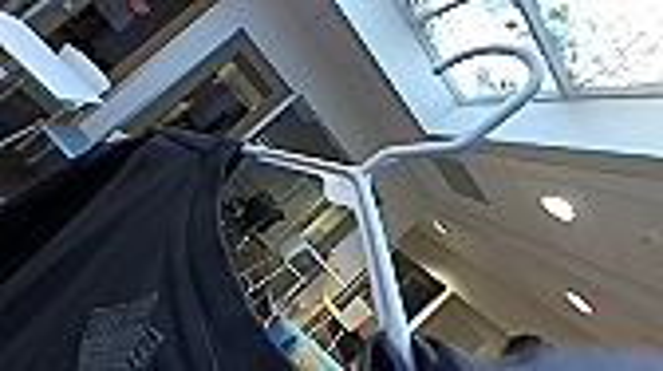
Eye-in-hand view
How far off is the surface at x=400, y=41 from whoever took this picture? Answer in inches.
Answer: ~130.8 inches
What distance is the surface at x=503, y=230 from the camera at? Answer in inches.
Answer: ~129.1 inches
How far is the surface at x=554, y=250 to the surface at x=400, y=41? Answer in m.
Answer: ~2.275 metres
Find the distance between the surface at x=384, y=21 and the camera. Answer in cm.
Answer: ~328.2 centimetres
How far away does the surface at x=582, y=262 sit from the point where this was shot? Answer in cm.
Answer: ~271.4 centimetres
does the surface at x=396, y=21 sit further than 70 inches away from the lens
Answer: Yes
